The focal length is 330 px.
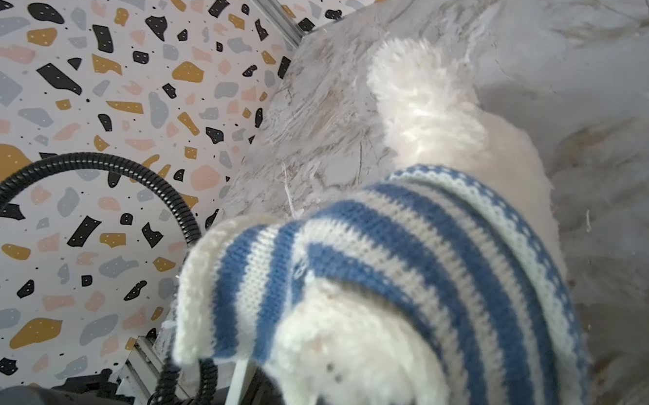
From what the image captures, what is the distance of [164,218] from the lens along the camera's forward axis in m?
0.696

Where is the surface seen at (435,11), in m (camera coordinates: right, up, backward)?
(0.177, 0.283, -0.494)

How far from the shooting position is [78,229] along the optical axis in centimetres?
61.3

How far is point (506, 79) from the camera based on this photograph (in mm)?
355

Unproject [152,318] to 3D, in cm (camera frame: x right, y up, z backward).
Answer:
(-33.7, -21.5, -69.6)

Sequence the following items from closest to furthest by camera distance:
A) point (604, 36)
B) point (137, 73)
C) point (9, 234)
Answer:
point (604, 36) < point (9, 234) < point (137, 73)

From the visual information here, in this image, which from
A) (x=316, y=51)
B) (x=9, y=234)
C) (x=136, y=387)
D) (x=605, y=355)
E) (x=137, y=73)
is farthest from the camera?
(x=316, y=51)

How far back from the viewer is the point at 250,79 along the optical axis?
0.788m

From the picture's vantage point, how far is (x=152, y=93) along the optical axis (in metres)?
0.668

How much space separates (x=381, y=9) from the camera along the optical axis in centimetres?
61.1

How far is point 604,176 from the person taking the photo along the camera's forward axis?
251mm

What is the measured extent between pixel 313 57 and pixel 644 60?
1.888 ft

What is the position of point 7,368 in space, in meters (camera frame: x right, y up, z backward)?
(-0.494, -0.242, -0.572)

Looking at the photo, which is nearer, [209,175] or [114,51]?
[114,51]

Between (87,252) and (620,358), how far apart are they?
73.9cm

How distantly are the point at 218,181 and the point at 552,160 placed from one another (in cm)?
65.0

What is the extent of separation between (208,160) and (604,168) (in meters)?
0.692

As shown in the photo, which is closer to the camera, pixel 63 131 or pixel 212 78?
pixel 63 131

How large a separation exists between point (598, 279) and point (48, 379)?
79.1 centimetres

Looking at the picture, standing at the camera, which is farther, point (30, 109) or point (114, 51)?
point (114, 51)

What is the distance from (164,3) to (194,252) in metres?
0.740

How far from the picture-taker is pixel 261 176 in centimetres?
63.7

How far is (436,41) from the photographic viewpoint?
0.462 m
